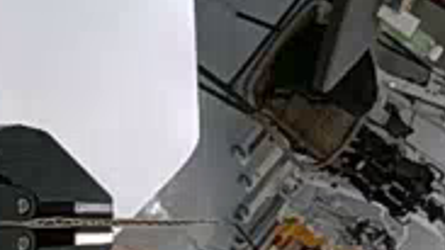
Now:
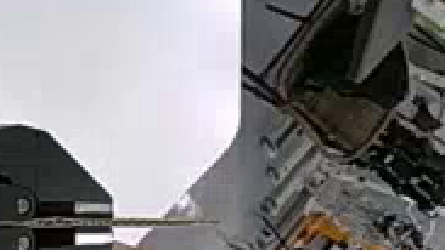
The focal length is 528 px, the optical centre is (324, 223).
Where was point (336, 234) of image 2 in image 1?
[310, 240]
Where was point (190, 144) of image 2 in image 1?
[146, 157]
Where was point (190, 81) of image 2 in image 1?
[143, 93]
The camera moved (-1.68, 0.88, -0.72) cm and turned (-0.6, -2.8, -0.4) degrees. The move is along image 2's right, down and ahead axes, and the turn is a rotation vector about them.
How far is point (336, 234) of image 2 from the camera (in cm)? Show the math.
In image 1: (310, 240)
Lens distortion: small
Without the rotation = (310, 240) rotated by (0.6, 2.8, 0.4) degrees = (336, 234)
Parallax in x = 336 - 336 = 0 px, too small to triangulate
Depth by eye ≈ 673.5 cm
